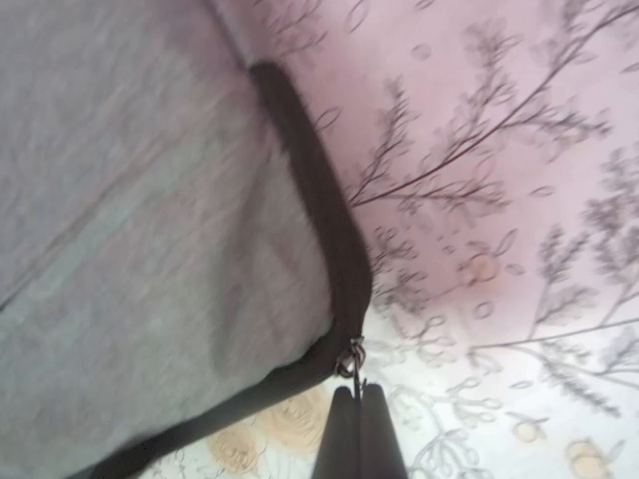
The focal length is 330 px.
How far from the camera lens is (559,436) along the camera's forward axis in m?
0.104

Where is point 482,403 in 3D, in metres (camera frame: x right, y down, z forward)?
(0.057, 0.053, 0.113)

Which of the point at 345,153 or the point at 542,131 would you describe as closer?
the point at 542,131

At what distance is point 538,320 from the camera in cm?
10.0

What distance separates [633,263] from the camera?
3.41 inches

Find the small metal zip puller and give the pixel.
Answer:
(351, 357)

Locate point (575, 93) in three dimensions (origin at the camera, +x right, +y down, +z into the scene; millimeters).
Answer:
(72, -38, 84)

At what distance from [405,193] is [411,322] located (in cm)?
4.3

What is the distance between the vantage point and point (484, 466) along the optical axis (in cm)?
11.7

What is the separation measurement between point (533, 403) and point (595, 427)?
1.9cm

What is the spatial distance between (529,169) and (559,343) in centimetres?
5.2

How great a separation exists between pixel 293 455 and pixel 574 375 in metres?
0.114

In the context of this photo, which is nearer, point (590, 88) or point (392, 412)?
point (590, 88)

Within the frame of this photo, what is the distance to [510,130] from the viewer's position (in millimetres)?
93

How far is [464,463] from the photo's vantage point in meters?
0.120

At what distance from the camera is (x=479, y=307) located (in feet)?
0.350

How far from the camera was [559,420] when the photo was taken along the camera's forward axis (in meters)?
0.103
